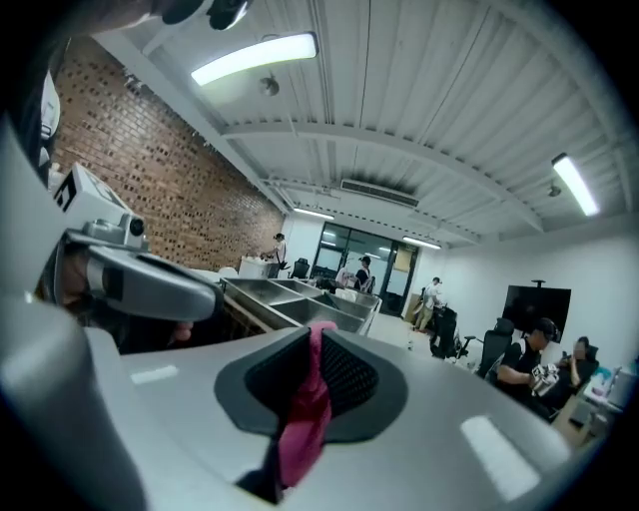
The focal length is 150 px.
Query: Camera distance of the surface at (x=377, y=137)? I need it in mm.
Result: approximately 1739 mm
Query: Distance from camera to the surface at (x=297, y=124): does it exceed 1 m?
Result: yep
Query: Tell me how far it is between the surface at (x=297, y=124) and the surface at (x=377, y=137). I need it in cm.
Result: approximately 117.3 cm
